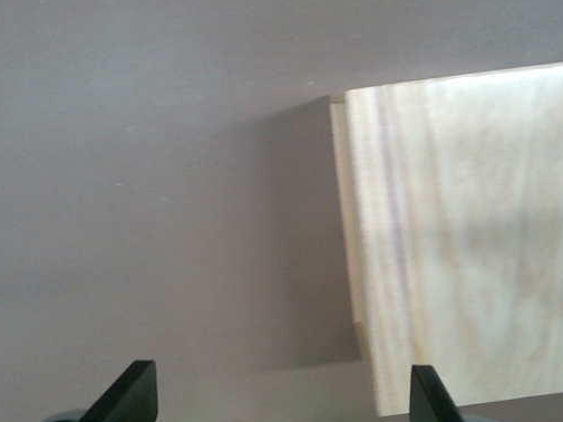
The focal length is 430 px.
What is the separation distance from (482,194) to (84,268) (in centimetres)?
55.9

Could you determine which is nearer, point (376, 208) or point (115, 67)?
point (376, 208)

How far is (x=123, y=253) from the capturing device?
2.136 feet

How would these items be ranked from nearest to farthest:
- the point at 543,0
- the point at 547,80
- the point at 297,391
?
the point at 547,80 < the point at 543,0 < the point at 297,391

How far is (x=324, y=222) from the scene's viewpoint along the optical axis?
62.7 cm

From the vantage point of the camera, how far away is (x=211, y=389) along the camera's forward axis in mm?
700

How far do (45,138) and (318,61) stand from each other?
0.39 m

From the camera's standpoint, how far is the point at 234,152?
609 millimetres

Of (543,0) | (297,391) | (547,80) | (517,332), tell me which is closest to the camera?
(547,80)

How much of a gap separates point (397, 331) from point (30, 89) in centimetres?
56.0

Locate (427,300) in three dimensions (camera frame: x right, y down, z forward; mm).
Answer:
(147, 90, 422)

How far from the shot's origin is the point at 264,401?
2.303ft

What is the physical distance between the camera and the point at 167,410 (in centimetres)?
71.3

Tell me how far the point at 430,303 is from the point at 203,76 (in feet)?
1.33

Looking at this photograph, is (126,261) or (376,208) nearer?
(376,208)

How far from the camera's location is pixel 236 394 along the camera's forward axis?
70.1cm

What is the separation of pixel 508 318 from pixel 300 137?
344 mm

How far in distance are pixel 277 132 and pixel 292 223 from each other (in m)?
0.13

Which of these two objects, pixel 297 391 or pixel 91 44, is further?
pixel 297 391

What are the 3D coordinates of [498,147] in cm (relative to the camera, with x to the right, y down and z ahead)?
(19.9, -5.8, 38.3)

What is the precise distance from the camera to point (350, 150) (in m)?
0.39

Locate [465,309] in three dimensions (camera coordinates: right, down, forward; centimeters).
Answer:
(18.7, 10.0, 42.3)

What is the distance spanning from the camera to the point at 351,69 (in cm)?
57.7
